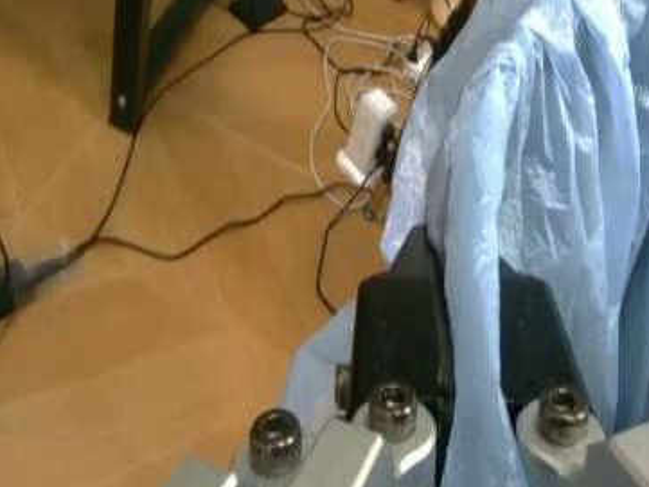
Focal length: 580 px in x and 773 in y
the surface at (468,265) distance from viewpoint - 4.0in.
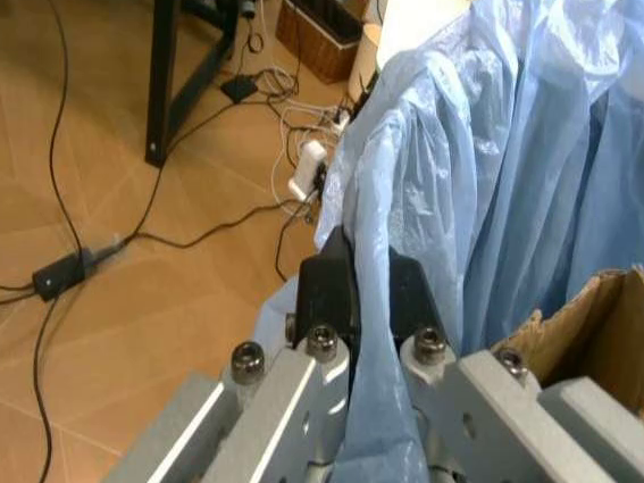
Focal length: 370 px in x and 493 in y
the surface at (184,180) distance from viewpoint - 47.9in.
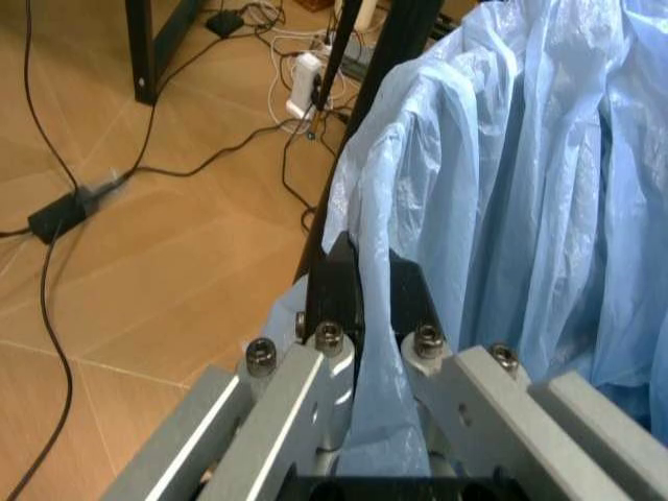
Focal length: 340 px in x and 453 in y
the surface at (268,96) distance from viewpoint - 49.6in.
